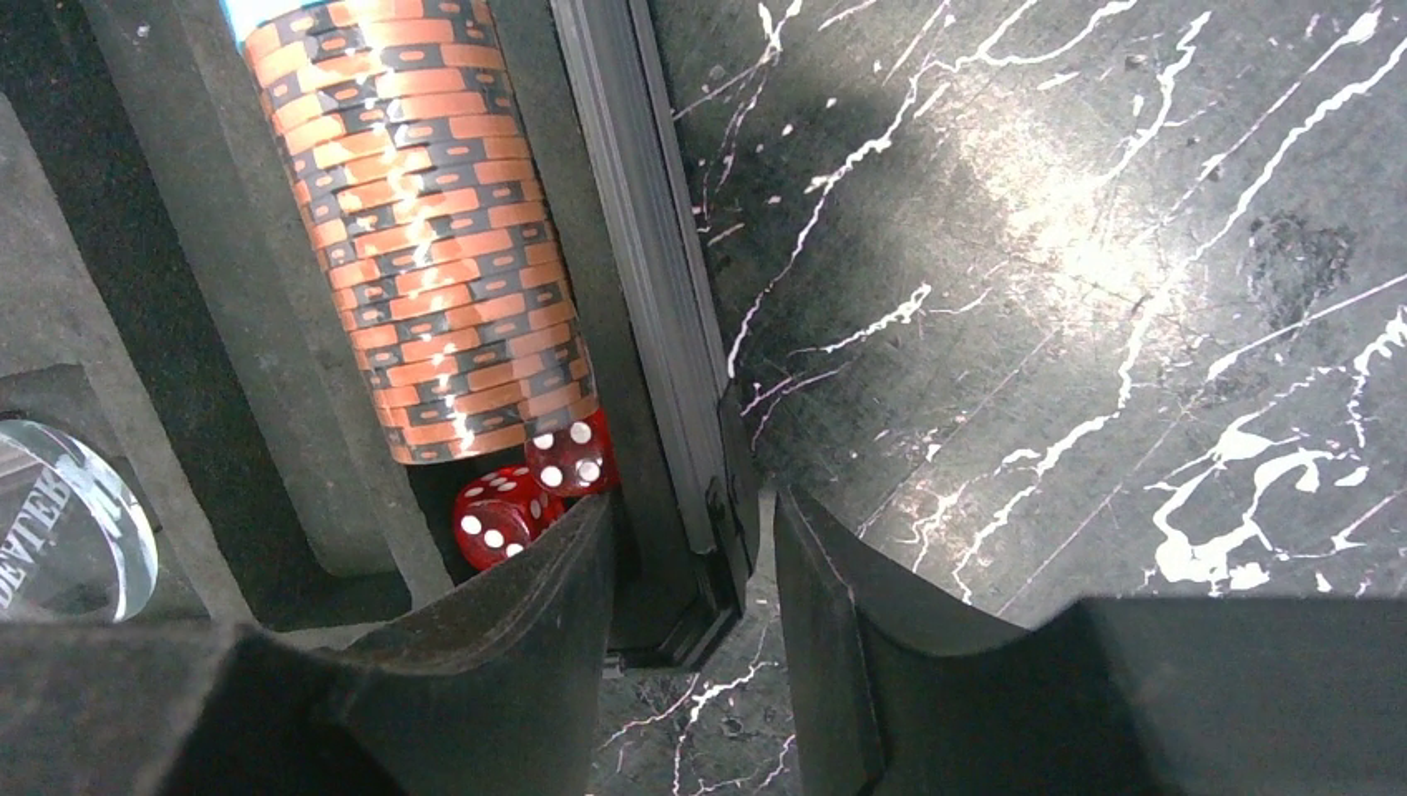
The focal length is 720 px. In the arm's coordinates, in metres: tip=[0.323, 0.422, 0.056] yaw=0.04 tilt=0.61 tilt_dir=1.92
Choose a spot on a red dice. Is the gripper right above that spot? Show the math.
Red dice: pixel (569, 455)
Spot straight below the gripper: (695, 497)
Error right in the picture ≈ -0.022 m
Error up in the picture ≈ 0.013 m
Picture right, in the arm's axes = (cos(yaw), sin(yaw)) = (cos(0.04), sin(0.04)) = (0.999, 0.040)
Picture up, in the arm's axes = (-sin(yaw), cos(yaw)) = (-0.040, 0.999)
Move = error right × picture right + error up × picture up = -0.022 × (0.999, 0.040) + 0.013 × (-0.040, 0.999) = (-0.022, 0.012) m
New position = tip + move = (0.323, 0.422) + (-0.022, 0.012) = (0.301, 0.434) m
Length of the move = √((-0.022)² + 0.012²) = 0.025 m
Lined up (within 0.02 m)? 0.025 ≥ 0.02, so no
